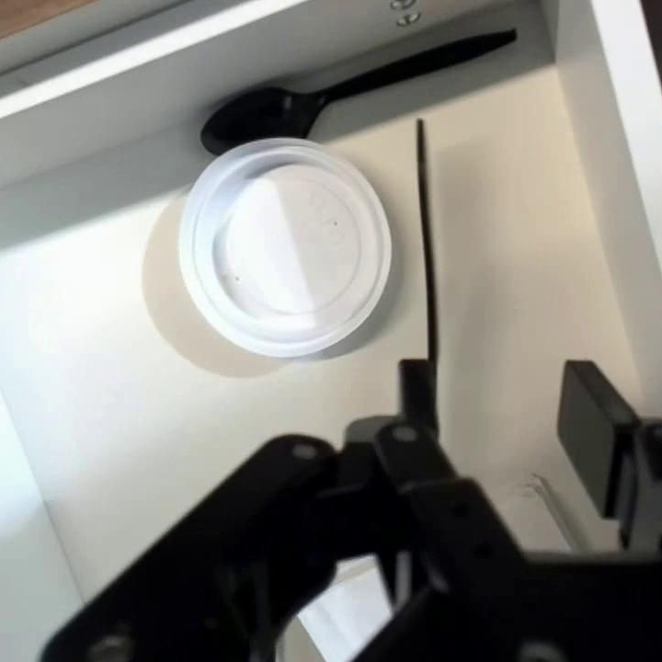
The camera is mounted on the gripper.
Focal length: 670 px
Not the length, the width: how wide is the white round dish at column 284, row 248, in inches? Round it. 4 inches.
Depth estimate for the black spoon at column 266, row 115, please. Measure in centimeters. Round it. 28 centimeters.
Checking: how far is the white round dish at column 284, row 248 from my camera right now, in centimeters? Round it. 30 centimeters.
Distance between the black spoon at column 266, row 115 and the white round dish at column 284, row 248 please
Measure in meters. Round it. 0.06 meters.
